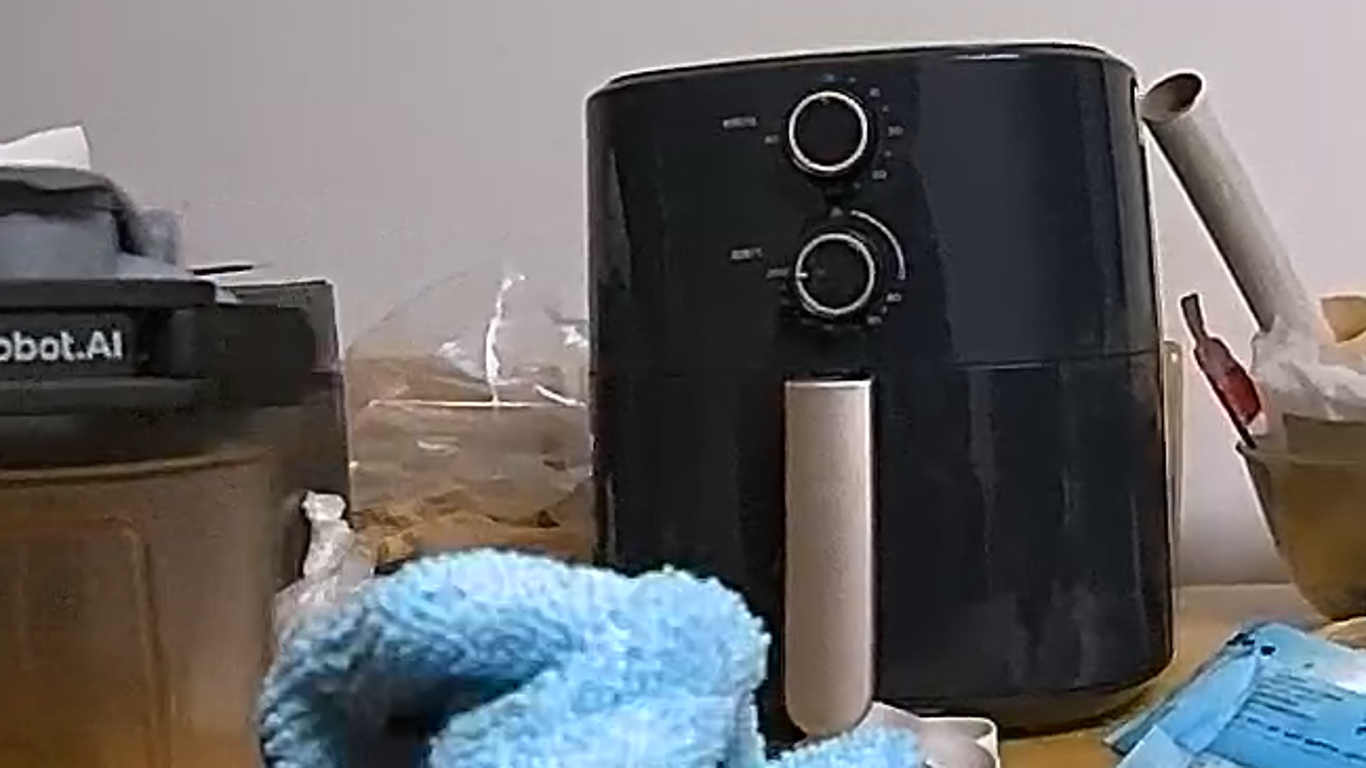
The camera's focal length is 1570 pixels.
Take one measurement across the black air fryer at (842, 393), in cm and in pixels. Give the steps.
Real size ≈ 25.4 cm
Opposite edges: (595, 405), (1162, 379)
Size in pixels = sqrt((1162 - 595)^2 + (405 - 379)^2) = 568 px
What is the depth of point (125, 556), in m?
0.285
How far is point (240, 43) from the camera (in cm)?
122.7
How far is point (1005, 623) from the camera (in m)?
0.624
